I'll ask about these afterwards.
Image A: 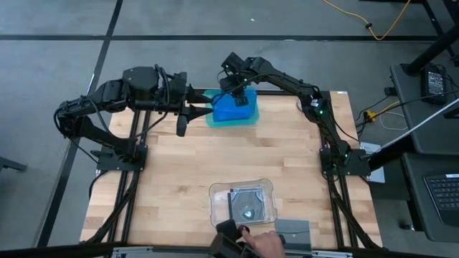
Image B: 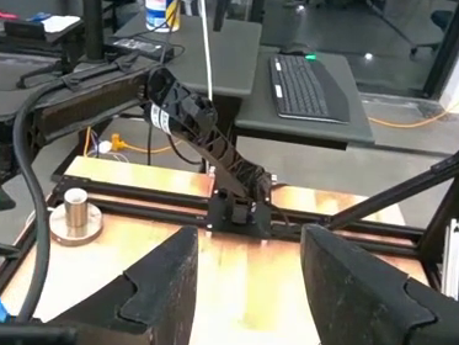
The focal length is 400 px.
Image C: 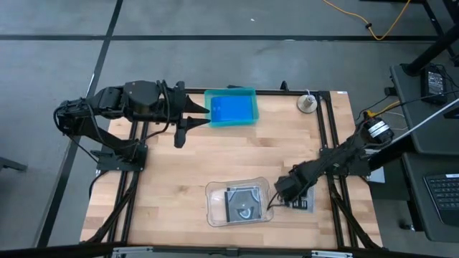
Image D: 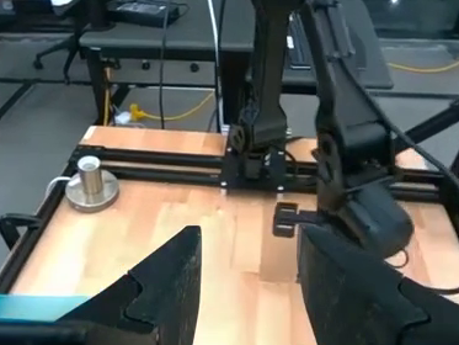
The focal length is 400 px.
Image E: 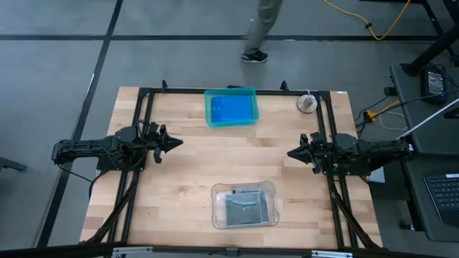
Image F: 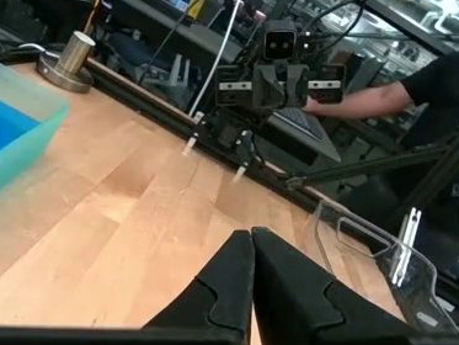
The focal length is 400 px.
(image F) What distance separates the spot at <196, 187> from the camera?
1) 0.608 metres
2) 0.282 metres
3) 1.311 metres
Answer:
1) 0.608 metres
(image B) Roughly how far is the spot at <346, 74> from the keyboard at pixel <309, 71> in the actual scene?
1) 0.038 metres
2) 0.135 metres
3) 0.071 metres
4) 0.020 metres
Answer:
2) 0.135 metres
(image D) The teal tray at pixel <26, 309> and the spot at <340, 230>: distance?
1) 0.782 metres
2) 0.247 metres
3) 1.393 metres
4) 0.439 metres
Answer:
4) 0.439 metres
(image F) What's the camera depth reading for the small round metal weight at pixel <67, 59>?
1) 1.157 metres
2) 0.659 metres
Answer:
2) 0.659 metres
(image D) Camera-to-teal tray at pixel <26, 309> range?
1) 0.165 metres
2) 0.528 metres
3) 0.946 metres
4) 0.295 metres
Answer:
2) 0.528 metres
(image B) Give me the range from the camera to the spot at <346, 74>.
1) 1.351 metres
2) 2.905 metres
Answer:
1) 1.351 metres
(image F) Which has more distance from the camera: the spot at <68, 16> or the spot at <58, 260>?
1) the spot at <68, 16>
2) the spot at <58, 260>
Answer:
1) the spot at <68, 16>
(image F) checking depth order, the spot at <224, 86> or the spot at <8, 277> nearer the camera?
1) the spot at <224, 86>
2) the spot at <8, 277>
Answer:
2) the spot at <8, 277>
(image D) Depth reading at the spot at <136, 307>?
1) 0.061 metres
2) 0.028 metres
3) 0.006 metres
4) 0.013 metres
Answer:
1) 0.061 metres
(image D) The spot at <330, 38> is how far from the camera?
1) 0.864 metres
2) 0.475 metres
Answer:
2) 0.475 metres
